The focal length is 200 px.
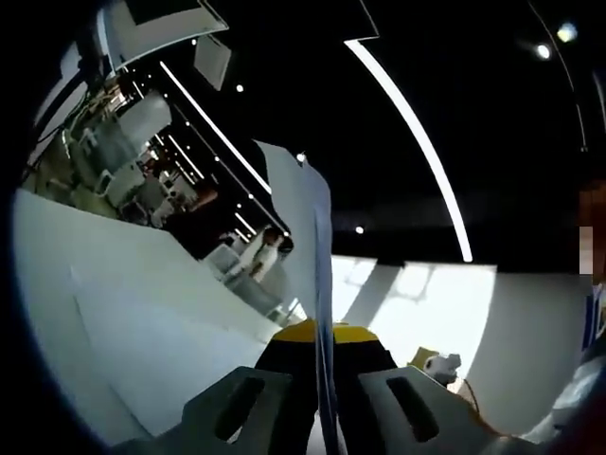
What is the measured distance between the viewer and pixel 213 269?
1.988 metres

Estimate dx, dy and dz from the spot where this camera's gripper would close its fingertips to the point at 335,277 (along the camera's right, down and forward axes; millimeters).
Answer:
(330, 1072, 4370)

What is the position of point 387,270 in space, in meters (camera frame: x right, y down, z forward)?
(1.267, 0.807, 3.617)

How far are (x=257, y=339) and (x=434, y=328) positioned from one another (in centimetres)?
261.5

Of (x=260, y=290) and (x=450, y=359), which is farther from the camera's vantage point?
(x=260, y=290)

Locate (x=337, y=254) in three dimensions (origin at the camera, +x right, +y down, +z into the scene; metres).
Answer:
(0.422, 0.682, 5.175)

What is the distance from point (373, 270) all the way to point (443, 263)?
144.6 cm

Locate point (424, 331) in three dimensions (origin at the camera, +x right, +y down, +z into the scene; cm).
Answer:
(141.8, 141.3, 221.4)

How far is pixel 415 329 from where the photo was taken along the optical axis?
2.334 m

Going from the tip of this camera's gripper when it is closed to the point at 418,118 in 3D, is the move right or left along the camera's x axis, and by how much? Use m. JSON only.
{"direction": "right", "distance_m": 0.840}

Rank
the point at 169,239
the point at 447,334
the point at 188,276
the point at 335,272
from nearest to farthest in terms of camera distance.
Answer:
the point at 188,276, the point at 169,239, the point at 447,334, the point at 335,272

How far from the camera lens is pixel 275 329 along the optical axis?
0.857m

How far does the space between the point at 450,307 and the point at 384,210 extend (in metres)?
1.839

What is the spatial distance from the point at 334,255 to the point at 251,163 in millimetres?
3106

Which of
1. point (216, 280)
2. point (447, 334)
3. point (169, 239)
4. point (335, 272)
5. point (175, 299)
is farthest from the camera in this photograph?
point (335, 272)

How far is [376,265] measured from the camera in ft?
12.884

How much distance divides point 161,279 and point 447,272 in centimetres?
338.4

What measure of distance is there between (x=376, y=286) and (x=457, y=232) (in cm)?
192.5

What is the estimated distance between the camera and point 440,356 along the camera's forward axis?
0.297 metres

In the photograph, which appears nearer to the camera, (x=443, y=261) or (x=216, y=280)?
(x=216, y=280)

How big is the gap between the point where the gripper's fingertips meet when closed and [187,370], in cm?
15.4

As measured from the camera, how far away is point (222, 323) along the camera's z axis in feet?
1.193

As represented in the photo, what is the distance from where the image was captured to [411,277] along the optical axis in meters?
3.124

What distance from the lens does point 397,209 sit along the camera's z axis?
2.978 m

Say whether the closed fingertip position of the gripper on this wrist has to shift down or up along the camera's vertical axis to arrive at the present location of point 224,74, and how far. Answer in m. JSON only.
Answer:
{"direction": "up", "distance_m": 2.339}

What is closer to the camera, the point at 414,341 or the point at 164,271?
the point at 164,271

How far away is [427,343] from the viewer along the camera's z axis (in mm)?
2036
